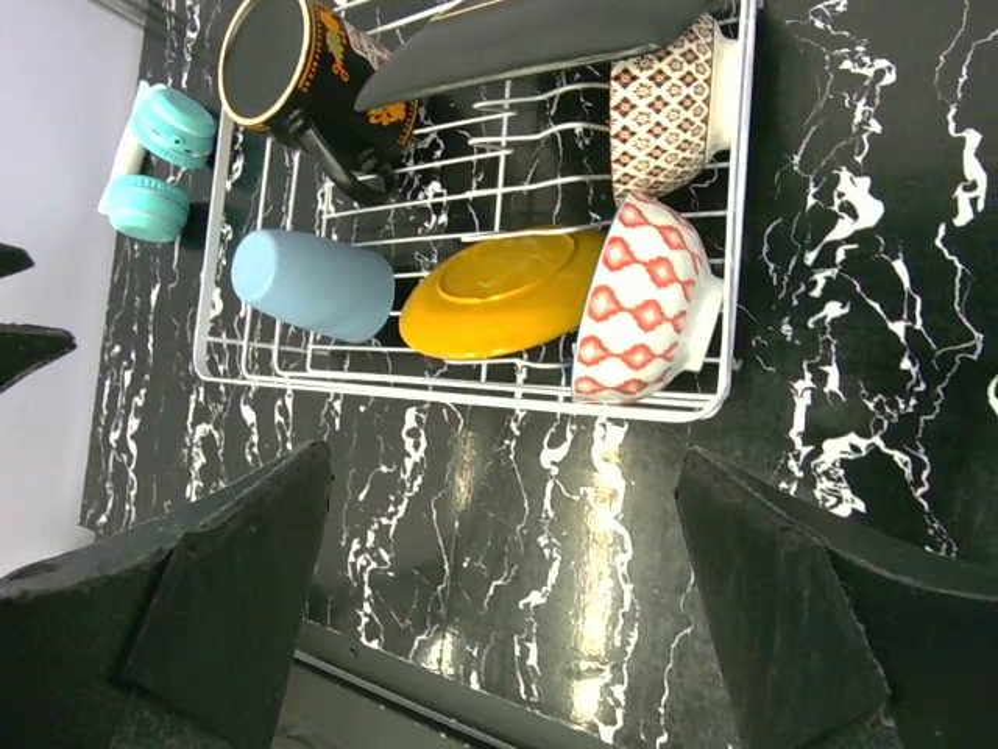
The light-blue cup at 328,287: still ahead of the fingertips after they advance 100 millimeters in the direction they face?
Yes
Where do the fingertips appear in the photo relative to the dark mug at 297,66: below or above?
Below
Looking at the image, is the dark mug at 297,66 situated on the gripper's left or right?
left
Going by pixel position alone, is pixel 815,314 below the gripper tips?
No
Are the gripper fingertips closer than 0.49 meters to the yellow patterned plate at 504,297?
Yes
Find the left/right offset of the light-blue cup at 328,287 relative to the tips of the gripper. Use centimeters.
12.6 left
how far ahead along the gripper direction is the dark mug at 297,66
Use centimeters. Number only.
34.1
